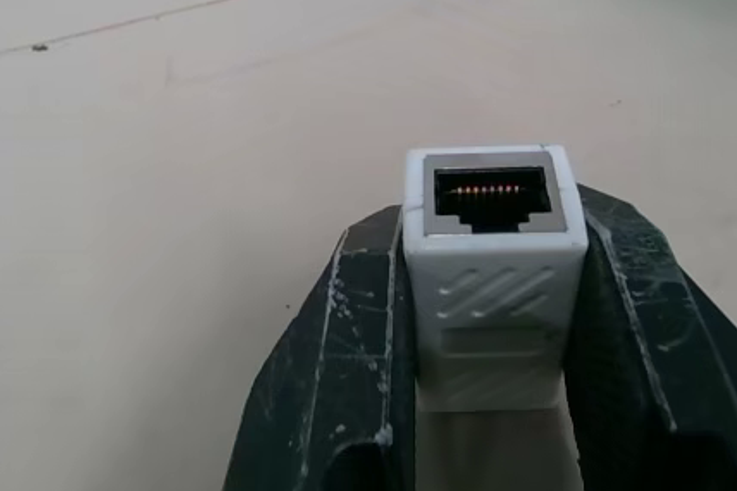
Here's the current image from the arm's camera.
The estimate for the length of the tiny white plastic coupler near (489, 273) is 1.4 inches.
A gripper closing on the tiny white plastic coupler near (489, 273) needs an opening of about 0.7 inches.
